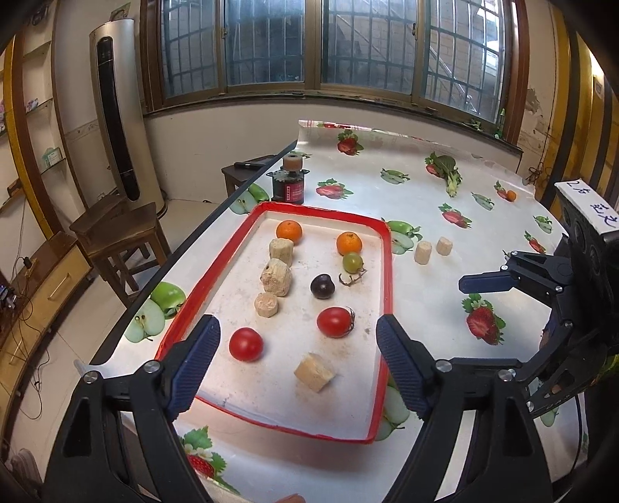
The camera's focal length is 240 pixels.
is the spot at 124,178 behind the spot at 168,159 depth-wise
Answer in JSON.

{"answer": false}

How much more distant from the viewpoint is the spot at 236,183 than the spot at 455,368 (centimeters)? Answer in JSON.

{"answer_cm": 113.5}

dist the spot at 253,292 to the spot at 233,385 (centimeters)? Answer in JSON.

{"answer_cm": 11.6}

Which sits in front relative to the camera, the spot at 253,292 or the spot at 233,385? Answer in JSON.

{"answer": "spot at 233,385"}

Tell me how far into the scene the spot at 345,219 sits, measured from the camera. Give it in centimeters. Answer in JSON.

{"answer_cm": 36.2}

